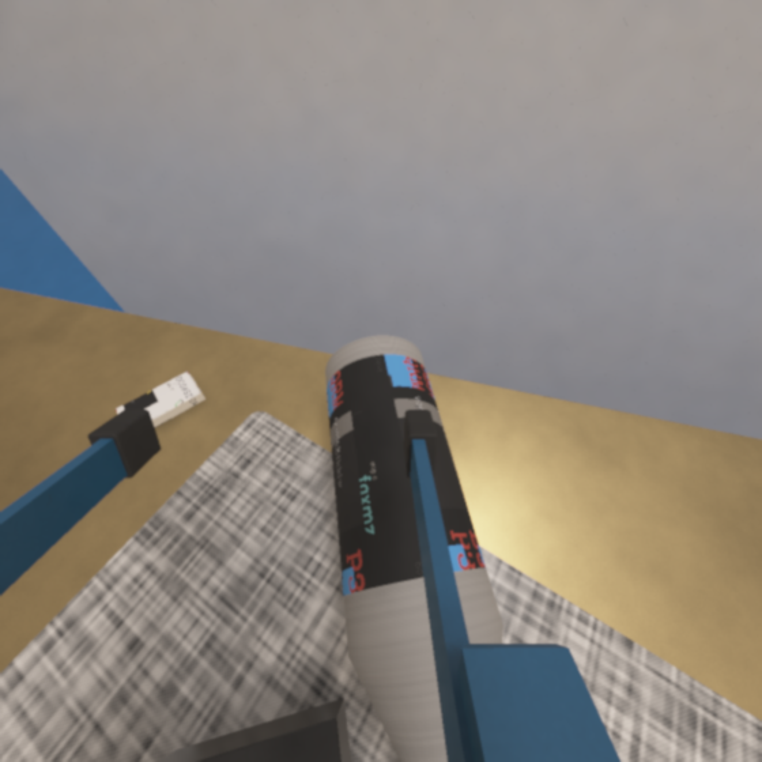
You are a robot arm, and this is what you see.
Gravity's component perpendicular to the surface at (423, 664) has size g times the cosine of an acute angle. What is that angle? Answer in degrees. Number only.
27
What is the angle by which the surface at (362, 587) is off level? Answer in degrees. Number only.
46
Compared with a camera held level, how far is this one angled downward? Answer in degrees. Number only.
55
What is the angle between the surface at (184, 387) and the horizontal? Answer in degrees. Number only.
1
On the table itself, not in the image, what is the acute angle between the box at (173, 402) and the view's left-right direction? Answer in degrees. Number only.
40
